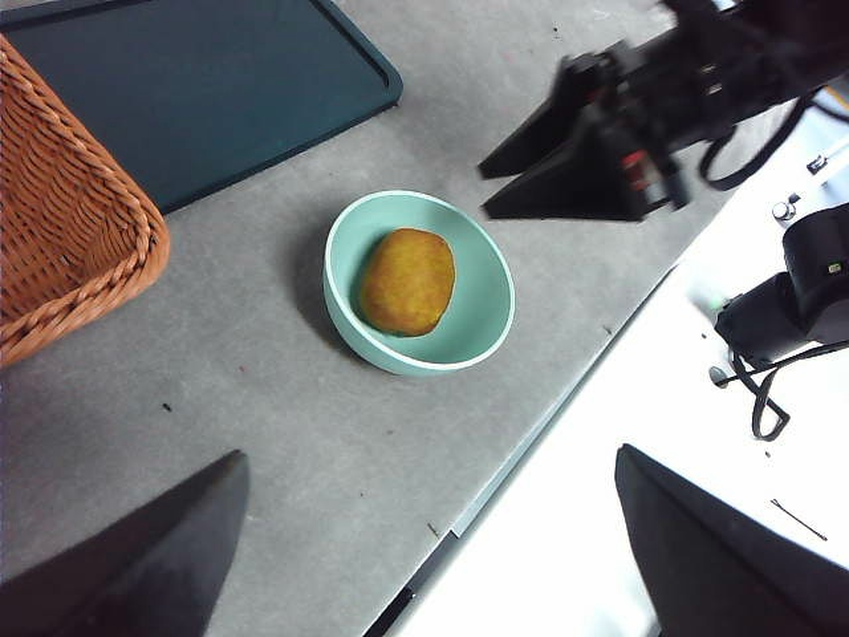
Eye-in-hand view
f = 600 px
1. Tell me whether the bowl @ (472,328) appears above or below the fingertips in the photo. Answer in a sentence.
In the photo, the bowl @ (472,328) is above the fingertips.
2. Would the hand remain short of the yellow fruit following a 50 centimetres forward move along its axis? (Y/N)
N
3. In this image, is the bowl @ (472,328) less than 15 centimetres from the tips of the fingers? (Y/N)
N
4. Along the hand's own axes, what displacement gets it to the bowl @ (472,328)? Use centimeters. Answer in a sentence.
Move 2.3 centimetres to the right, 6.9 centimetres down and 25.3 centimetres forward.
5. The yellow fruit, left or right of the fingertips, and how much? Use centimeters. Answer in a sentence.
Compared with the fingertips, the yellow fruit sits off to the side by 1.7 centimetres to the left.
